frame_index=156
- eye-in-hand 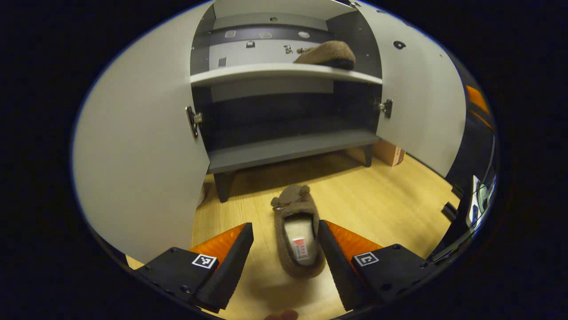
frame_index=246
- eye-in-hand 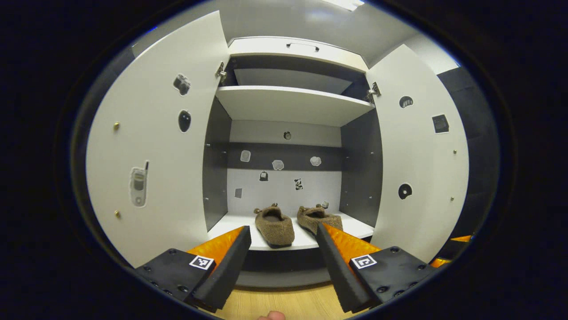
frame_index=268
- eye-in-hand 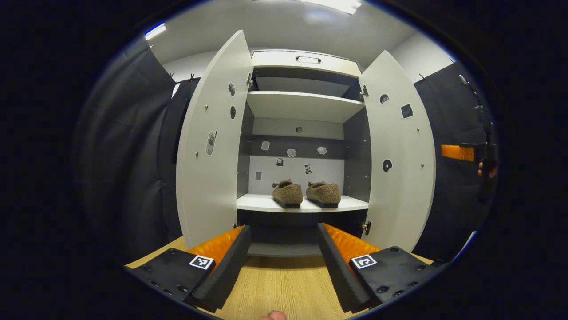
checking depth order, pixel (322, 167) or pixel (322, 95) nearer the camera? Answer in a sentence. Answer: That's pixel (322, 95).
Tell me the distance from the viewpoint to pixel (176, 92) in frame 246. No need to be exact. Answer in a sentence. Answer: I'd estimate 16 centimeters.
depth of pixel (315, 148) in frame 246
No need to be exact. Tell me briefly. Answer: About 62 centimeters.
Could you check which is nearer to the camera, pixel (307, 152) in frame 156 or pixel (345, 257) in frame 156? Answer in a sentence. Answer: Pixel (345, 257) in frame 156 is closest.
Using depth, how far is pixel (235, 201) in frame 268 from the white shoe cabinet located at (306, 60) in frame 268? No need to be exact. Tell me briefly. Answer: Around 79 centimeters.
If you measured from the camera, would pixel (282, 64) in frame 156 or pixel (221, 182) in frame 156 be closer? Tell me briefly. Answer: Pixel (282, 64) in frame 156.
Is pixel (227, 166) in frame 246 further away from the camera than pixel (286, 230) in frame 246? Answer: yep
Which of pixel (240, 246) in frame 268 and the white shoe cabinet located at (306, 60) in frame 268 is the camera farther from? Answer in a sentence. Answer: The farther one is the white shoe cabinet located at (306, 60) in frame 268.
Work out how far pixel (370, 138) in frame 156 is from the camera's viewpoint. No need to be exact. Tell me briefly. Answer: Estimated at 34 centimeters.
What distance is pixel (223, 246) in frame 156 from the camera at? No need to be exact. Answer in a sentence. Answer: It's about 9 centimeters away.
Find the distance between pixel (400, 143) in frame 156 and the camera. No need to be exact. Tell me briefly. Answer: Approximately 27 centimeters.
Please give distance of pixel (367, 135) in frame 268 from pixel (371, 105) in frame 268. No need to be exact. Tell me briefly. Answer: ~15 centimeters
